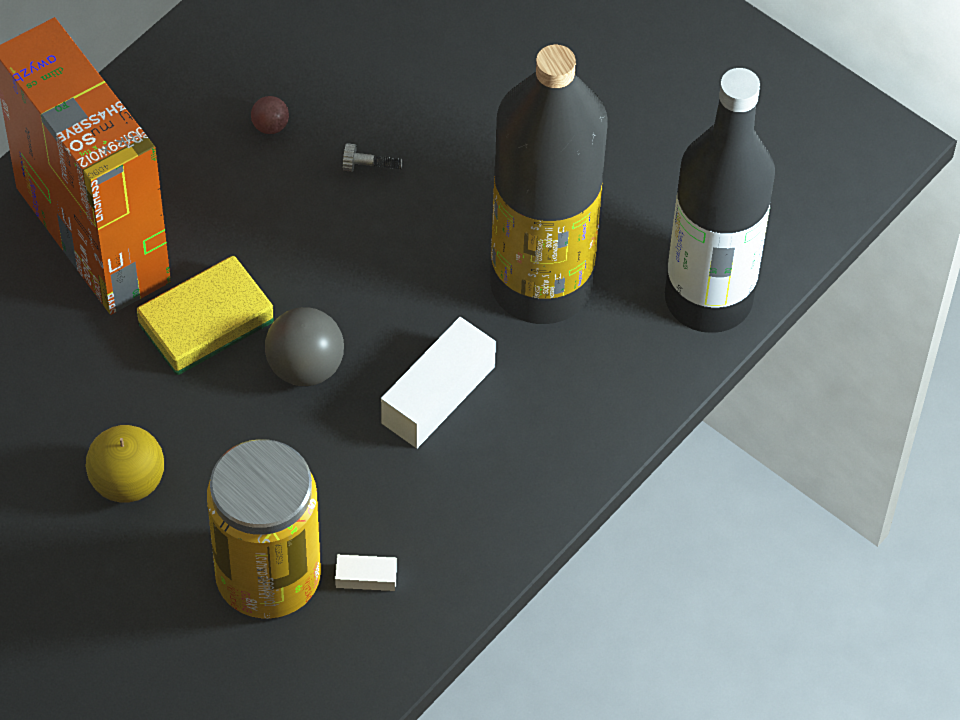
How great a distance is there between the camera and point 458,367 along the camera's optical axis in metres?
2.641

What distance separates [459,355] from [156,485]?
27.2 cm

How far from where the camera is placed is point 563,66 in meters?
2.468

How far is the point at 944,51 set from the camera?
2.807 meters

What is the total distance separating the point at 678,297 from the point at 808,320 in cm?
61.1

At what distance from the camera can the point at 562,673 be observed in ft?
11.207

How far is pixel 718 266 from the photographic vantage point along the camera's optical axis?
2.625 metres

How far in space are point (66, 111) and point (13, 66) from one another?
0.209 ft

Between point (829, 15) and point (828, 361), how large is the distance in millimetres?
522

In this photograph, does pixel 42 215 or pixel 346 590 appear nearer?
pixel 346 590

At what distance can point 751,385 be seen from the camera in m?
3.452

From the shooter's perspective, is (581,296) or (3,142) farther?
(3,142)

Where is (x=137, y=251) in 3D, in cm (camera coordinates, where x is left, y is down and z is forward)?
(28.4, -9.0, 265.9)

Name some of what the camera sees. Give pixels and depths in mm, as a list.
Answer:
- block (366, 572): 2568 mm

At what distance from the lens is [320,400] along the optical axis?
2669 mm

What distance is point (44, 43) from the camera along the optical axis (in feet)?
8.563

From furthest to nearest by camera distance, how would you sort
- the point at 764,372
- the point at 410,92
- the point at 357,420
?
the point at 764,372 > the point at 410,92 > the point at 357,420

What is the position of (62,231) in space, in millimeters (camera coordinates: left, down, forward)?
(353, -108, 2708)
